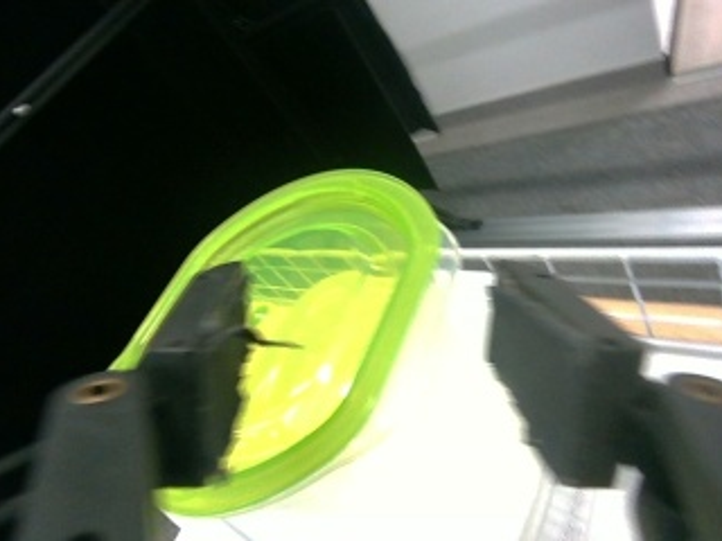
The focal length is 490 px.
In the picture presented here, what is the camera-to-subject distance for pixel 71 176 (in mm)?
823

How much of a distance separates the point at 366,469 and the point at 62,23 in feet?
2.730

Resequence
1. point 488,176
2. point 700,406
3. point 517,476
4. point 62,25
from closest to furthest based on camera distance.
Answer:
point 700,406
point 517,476
point 62,25
point 488,176

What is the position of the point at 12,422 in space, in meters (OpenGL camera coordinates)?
(-0.668, -0.292, -0.886)

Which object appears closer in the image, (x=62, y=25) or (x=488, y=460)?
(x=488, y=460)

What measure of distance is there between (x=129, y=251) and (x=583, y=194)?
1.166 m

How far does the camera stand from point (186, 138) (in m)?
0.902

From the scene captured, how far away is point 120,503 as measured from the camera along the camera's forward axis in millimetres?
50

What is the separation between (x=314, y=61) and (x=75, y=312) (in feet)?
2.153

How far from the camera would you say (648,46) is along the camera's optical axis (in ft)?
4.793

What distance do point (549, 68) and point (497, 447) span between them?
1.549 metres

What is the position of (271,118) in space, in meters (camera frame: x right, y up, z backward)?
(-0.181, 0.307, -0.976)

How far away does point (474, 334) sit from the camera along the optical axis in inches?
18.92

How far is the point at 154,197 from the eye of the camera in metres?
0.906

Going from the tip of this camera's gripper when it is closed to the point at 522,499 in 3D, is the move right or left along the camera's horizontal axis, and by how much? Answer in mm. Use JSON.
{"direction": "right", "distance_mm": 116}

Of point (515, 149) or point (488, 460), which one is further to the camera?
point (515, 149)

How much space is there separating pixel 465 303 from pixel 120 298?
71.5cm

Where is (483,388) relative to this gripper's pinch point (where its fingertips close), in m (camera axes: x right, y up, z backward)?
(0.106, -0.096, -0.325)

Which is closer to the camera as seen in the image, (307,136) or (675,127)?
(307,136)

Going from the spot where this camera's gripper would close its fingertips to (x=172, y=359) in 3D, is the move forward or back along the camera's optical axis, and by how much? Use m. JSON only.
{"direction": "back", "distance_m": 0.041}

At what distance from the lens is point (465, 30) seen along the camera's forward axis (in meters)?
1.626

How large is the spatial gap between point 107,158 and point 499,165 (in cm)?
120.6

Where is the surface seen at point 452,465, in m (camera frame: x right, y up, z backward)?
(0.074, -0.160, -0.406)

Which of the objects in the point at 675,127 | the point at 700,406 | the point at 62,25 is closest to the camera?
the point at 700,406

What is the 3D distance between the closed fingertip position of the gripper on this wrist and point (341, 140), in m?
0.940

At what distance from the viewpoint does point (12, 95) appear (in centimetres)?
76.1

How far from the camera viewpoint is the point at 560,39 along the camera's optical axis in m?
1.535
